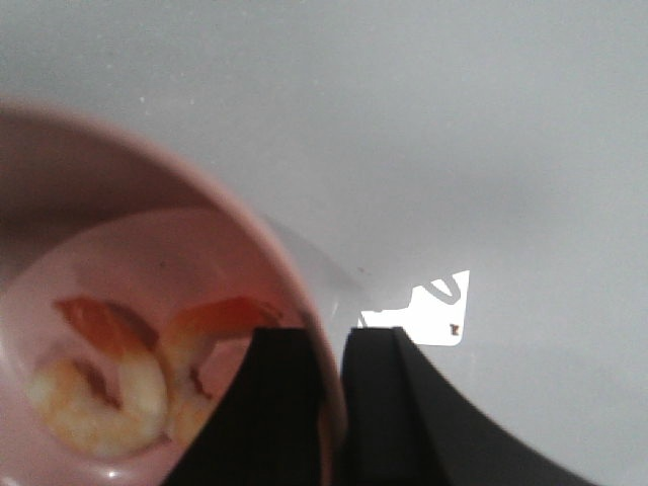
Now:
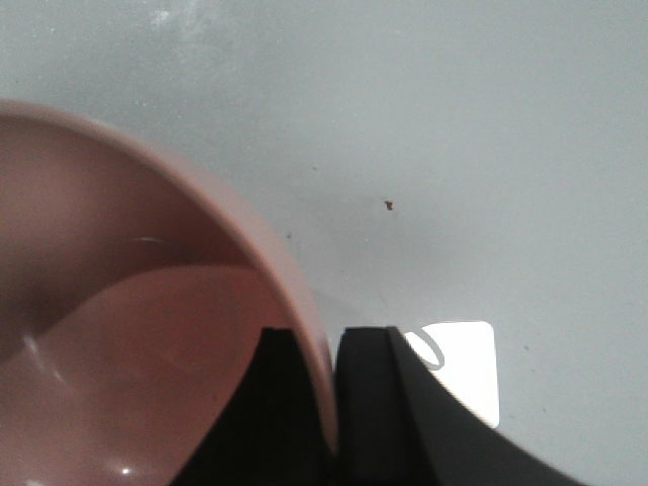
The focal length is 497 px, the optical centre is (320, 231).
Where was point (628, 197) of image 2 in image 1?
out of view
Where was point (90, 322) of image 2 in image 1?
out of view
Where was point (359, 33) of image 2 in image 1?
[453, 71]
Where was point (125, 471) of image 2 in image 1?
out of view
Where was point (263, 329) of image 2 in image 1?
on the gripper
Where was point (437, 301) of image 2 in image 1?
hidden
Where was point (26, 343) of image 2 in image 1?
out of view
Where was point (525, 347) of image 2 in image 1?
out of view
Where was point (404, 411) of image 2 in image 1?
on the gripper
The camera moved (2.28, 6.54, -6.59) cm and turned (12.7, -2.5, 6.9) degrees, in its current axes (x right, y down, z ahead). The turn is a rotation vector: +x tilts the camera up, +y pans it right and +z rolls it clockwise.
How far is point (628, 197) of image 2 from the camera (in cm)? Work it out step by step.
Match in image 1: out of view, so can't triangulate
Depth ~ 20.7 cm
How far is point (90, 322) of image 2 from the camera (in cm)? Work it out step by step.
Match in image 1: out of view, so can't triangulate
Depth ~ 16.3 cm
